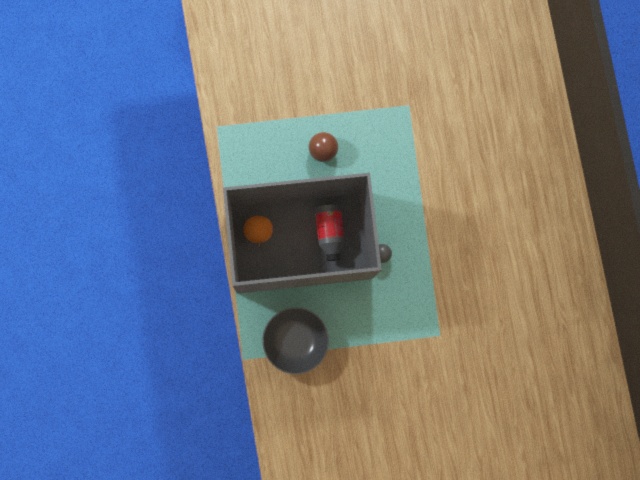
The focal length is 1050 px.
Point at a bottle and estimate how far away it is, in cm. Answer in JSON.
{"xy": [330, 230], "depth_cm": 227.8}
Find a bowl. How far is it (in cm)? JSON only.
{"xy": [295, 340], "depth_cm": 230.1}
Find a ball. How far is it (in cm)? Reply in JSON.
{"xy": [323, 147], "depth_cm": 229.3}
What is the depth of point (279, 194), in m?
2.240
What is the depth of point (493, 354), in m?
2.318
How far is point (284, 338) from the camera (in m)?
2.301
